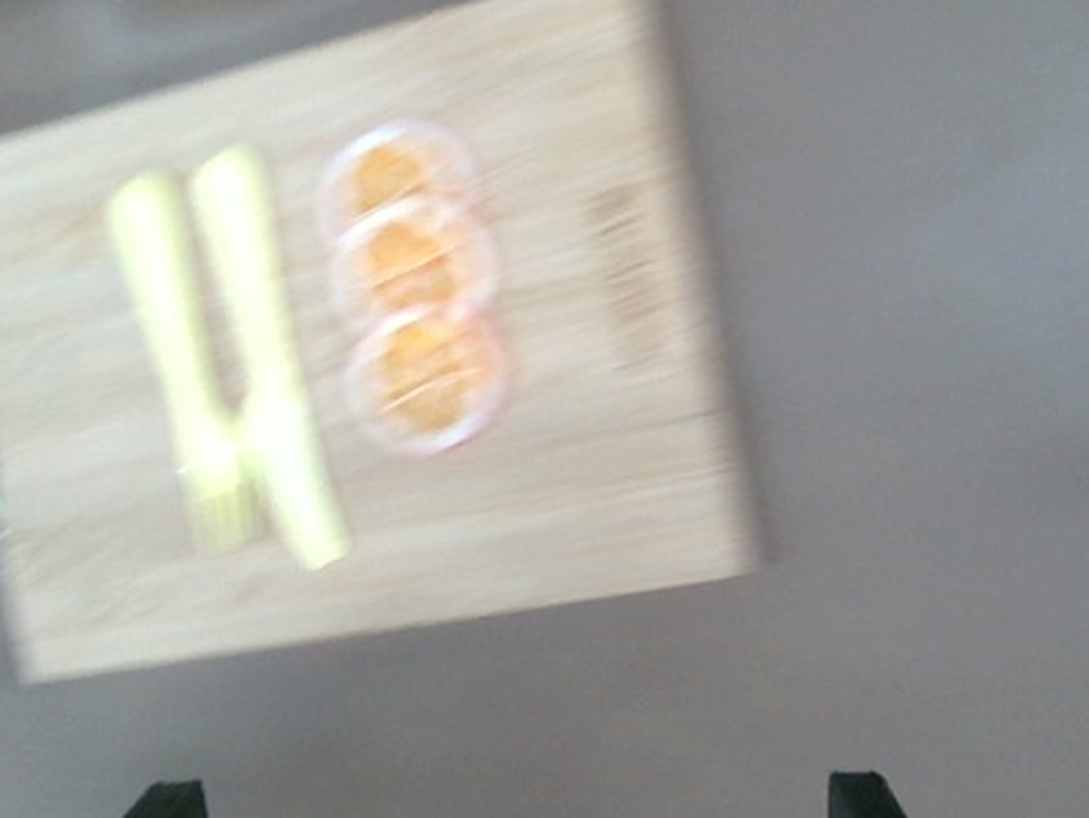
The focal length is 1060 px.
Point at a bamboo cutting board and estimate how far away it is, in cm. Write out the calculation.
Pixel: (598, 490)
Endpoints: (277, 58), (384, 630)
Apparent span = √((384 − 277)² + (630 − 58)²) = 582 px
Actual span ≈ 24.0 cm
Distance from the camera = focal length × actual span ÷ apparent span = 1060 × 24.0 ÷ 582 = 43.7 cm
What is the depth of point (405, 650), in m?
0.453
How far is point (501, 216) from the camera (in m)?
0.416
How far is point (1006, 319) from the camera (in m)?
0.395
